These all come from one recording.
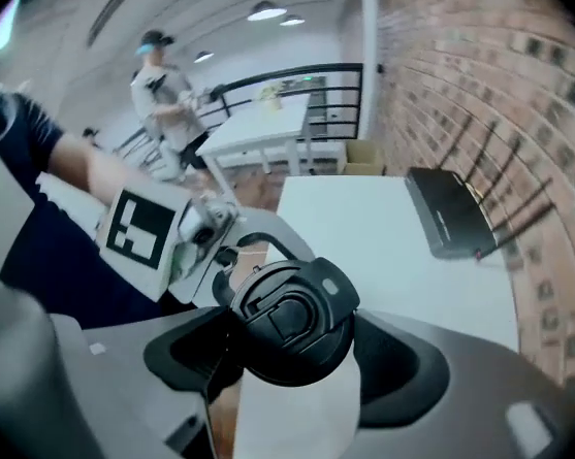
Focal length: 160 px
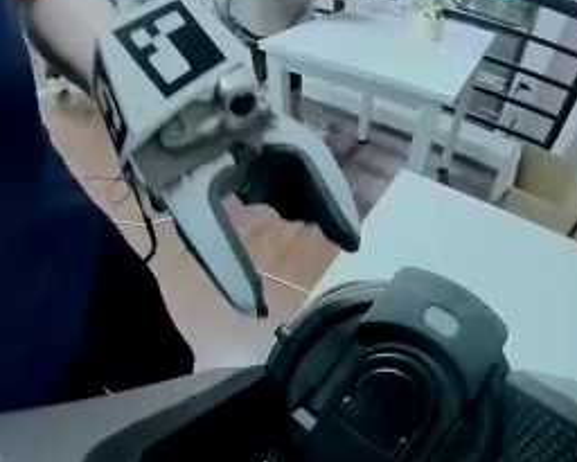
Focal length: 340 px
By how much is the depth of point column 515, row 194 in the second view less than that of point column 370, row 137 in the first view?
18.9 centimetres.
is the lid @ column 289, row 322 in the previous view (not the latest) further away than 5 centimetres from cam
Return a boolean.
True
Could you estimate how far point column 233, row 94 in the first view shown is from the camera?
123.4 centimetres.
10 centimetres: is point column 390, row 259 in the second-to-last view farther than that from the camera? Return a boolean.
True
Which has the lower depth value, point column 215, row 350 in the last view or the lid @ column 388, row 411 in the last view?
The lid @ column 388, row 411 in the last view.
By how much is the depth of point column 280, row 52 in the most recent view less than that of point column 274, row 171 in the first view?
83.3 centimetres.
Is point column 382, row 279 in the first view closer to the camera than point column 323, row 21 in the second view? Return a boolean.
True
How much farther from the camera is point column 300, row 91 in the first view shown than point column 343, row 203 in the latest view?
89.5 centimetres.
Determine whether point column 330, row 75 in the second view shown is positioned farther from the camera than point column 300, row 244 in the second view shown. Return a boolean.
False
